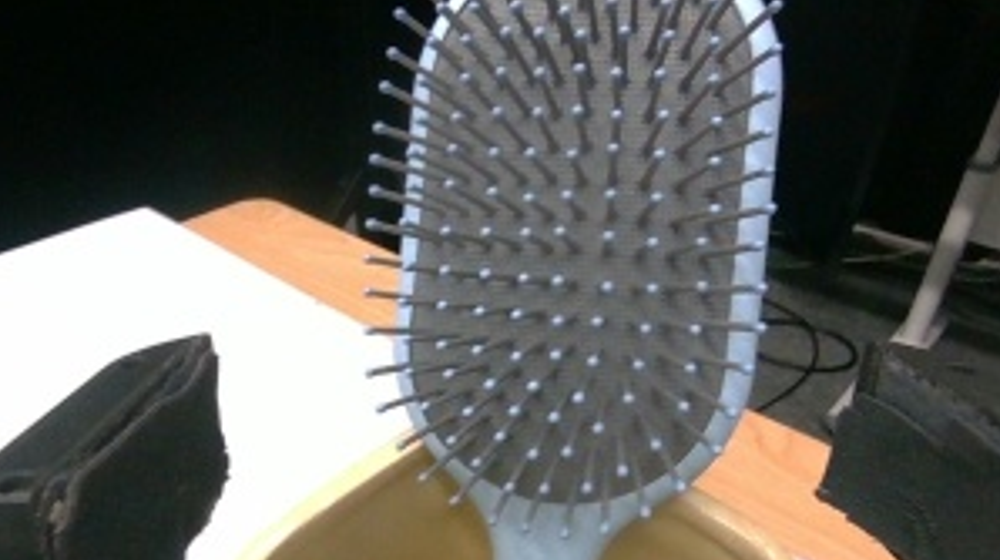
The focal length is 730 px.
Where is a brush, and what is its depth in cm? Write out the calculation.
Location: (588, 139)
Endpoints: (401, 318), (752, 347)
Apparent size = √((752 − 401)² + (347 − 318)²) = 352 px
True size ≈ 6.2 cm
Distance = focal length × true size / apparent size = 730 × 6.2 / 352 = 12.9 cm
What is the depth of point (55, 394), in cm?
34.6
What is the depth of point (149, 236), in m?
0.487
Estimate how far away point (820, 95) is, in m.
1.323
